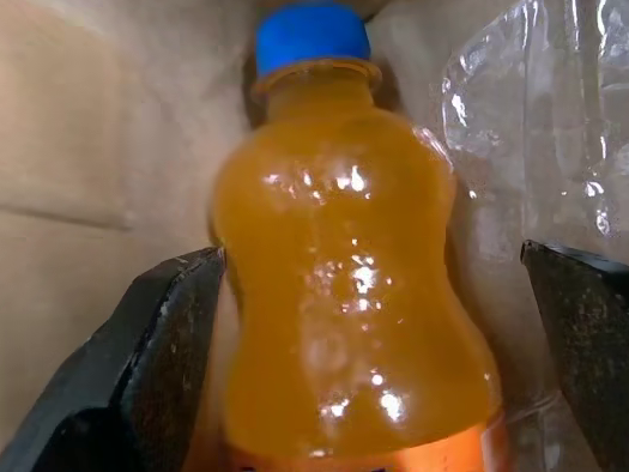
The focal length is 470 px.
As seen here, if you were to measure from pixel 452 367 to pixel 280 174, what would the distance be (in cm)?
4.9

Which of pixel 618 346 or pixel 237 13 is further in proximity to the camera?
pixel 237 13

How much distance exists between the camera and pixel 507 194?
0.111 m

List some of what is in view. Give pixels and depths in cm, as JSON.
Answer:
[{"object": "blue cap", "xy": [312, 38], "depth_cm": 10.0}]

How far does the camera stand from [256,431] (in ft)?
0.284

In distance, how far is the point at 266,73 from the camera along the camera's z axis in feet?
0.339

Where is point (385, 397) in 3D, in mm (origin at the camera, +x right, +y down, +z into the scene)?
(12, 27, 81)

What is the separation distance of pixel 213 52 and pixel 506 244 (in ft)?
0.283

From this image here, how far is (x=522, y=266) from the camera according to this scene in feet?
0.354

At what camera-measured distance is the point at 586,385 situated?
0.080 m

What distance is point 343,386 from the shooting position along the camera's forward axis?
0.268ft

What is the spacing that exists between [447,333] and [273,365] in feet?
0.114

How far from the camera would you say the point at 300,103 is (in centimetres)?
10.1

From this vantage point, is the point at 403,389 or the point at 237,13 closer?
the point at 403,389

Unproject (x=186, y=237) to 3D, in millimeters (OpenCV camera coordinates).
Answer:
(-29, 0, 108)

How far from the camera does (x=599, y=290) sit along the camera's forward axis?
0.246 ft
